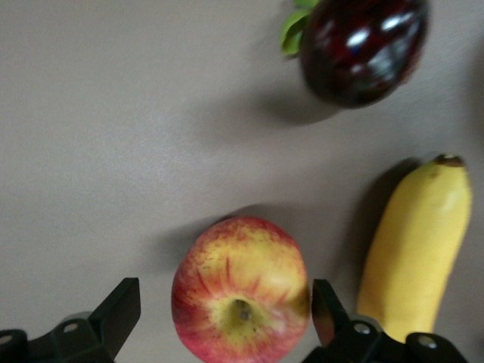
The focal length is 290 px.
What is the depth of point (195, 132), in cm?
18.2
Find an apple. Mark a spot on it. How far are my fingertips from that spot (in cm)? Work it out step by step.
Where the fingertips would meet: at (226, 295), depth ≈ 16.4 cm
Apple: at (240, 287), depth ≈ 12.8 cm
Ahead = object depth - fingertip depth = 12.8 - 16.4 = -3.6 cm
Right of the fingertips ≈ 0.9 cm
Down from the fingertips ≈ -1.7 cm
Total distance = sqrt(ahead^2 + right^2 + down^2) = sqrt((-3.6)^2 + 0.9^2 + (-1.7)^2) = 4.1 cm
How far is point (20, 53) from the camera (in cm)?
17.9
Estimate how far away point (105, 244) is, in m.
0.20
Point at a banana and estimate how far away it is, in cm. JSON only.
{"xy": [422, 227], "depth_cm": 15.2}
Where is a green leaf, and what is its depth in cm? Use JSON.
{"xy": [293, 26], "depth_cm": 14.2}
